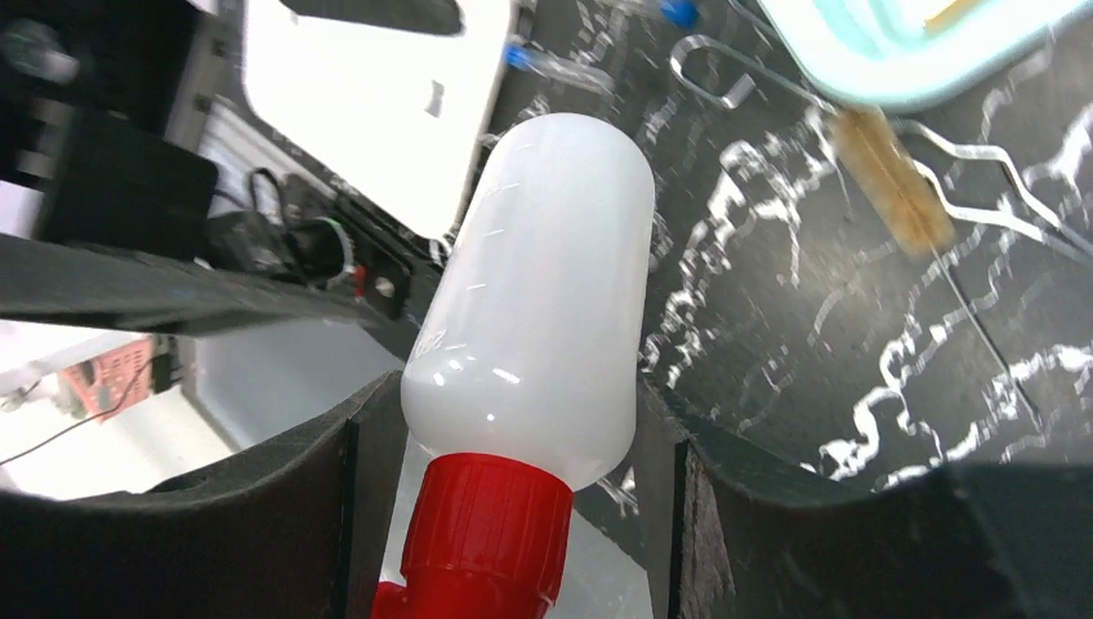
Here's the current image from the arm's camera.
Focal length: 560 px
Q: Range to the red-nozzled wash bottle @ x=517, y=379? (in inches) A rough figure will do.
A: 5 in
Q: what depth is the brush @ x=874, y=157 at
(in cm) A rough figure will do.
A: 28 cm
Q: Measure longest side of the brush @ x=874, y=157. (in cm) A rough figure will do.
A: 9 cm
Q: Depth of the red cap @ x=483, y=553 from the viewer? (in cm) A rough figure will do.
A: 10 cm
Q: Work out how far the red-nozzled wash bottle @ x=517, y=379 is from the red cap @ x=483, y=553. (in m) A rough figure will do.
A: 0.03 m
